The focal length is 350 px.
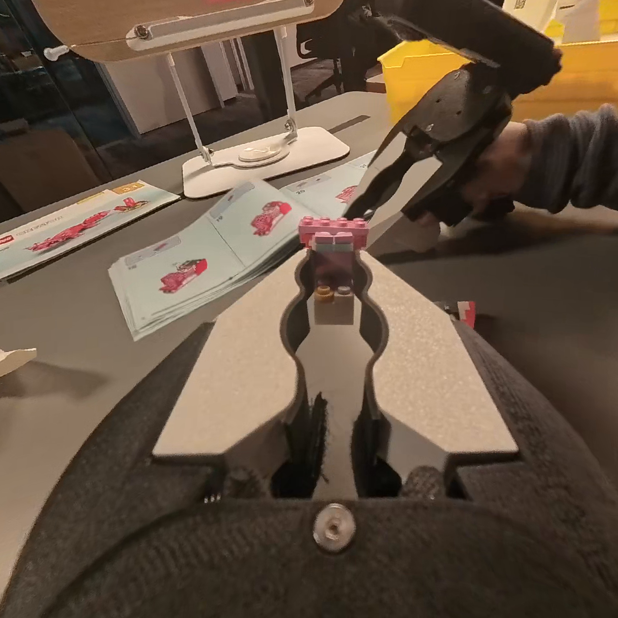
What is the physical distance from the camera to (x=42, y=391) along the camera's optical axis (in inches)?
10.02

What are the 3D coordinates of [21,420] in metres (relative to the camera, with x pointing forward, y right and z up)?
(0.240, -0.177, -0.068)

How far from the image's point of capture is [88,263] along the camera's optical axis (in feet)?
1.227

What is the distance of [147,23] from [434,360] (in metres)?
0.446

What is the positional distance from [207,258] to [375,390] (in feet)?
0.930

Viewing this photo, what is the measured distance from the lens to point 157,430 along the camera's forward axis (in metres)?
0.072

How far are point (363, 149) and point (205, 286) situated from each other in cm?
30.6

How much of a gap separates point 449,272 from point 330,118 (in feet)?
1.520

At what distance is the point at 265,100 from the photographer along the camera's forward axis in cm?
279.1

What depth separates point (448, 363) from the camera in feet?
0.265

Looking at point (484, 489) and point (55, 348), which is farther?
point (55, 348)

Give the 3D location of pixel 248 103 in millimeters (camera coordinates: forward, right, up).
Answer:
(3713, -621, 2218)

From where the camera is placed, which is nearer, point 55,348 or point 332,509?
point 332,509

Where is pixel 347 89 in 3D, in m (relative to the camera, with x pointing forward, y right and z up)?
(2.603, 0.311, 1.710)

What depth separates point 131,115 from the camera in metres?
3.442

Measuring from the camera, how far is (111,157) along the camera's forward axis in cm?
318.7

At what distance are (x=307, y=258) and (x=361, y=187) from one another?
0.610 ft

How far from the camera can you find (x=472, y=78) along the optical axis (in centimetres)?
22.1

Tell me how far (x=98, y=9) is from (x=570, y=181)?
45.7 cm

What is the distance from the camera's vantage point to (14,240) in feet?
1.443
